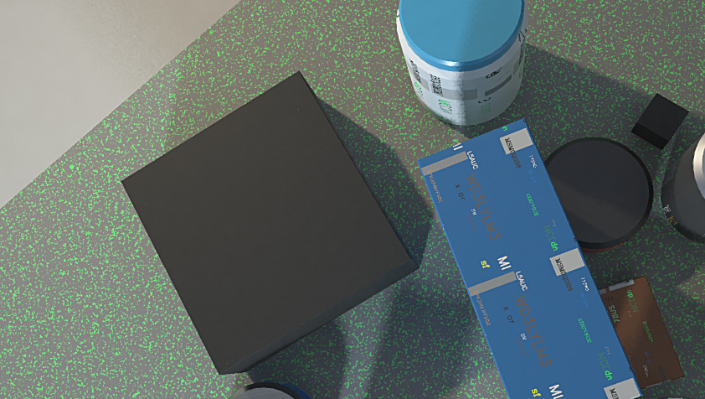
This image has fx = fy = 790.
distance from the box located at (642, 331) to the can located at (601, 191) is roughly 10.5 cm
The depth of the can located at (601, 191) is 58.5 cm.
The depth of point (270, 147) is 60.2 cm.
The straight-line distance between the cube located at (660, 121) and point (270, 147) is 29.4 cm.
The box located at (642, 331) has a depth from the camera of 57.3 cm.
